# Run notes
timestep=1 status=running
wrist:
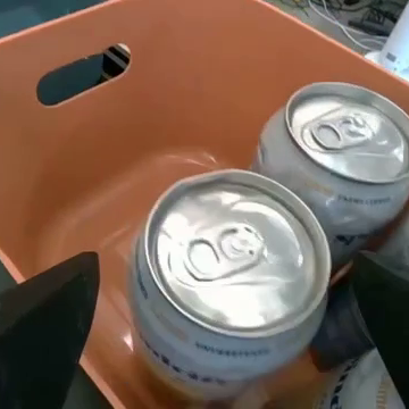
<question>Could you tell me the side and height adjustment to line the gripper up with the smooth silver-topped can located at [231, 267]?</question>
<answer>0.1 cm to the right, 0.5 cm up</answer>
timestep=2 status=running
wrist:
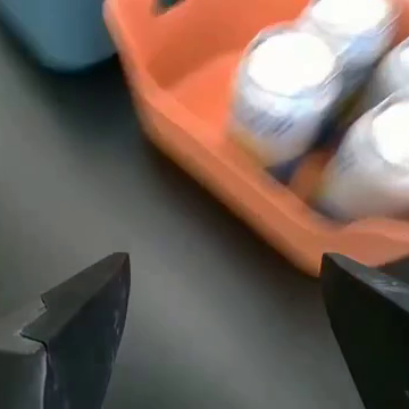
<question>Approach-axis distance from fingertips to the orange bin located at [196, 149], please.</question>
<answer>Approximately 17.5 cm</answer>
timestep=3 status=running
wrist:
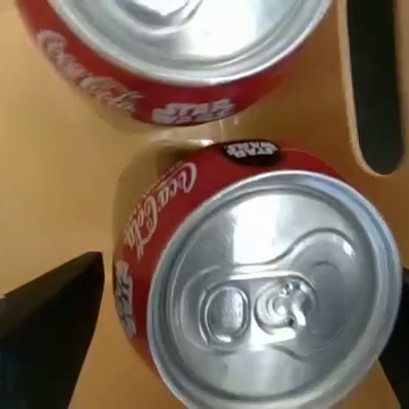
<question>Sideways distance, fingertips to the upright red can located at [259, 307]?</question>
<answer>0.3 cm to the right</answer>
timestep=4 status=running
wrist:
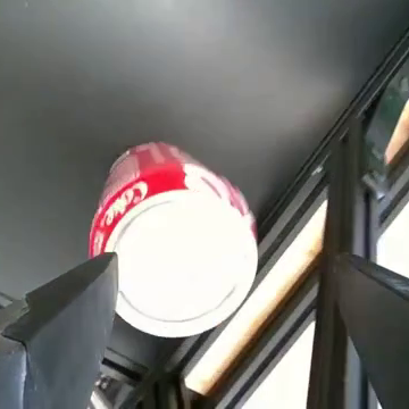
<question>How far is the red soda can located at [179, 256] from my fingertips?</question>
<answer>Approximately 2.6 cm</answer>
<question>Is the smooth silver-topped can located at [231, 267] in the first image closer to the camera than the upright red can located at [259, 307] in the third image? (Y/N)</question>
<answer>N</answer>
